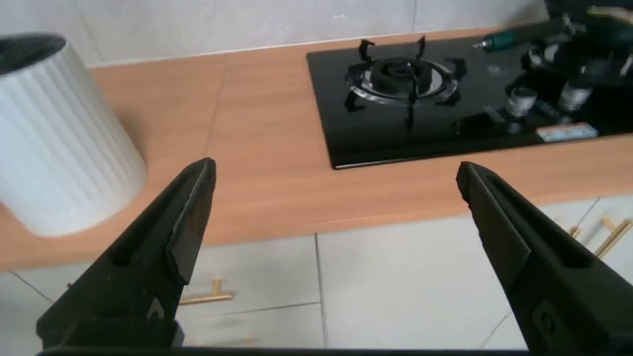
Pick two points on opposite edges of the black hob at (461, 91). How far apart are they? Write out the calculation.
True size ≈ 44.4 cm
Endpoints: (318, 108), (575, 78)
Size in the image = sqrt((575 - 318)^2 + (108 - 78)^2) = 259 px
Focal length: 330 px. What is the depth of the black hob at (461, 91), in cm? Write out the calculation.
Depth = focal length * true size / size in the image = 330 * 44.4 / 259 = 56.6 cm
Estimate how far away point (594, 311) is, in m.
0.06
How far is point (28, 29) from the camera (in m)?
0.75
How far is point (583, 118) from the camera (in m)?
0.54
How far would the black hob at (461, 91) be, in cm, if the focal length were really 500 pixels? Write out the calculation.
Depth = focal length * true size / size in the image = 500 * 44.4 / 259 = 85.7 cm
